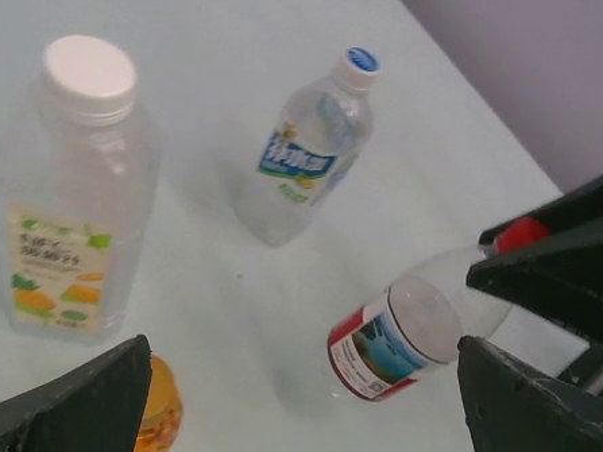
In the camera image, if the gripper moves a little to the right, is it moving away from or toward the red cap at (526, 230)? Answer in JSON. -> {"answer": "toward"}
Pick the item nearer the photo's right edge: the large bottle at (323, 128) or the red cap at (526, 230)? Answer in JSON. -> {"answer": "the red cap"}
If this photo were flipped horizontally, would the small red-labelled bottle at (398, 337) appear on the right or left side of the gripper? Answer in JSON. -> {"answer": "left"}
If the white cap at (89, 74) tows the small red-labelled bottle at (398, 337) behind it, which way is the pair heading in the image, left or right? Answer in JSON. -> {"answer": "left"}
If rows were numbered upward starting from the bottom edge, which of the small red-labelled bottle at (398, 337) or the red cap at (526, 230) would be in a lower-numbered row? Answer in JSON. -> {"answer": "the small red-labelled bottle"}
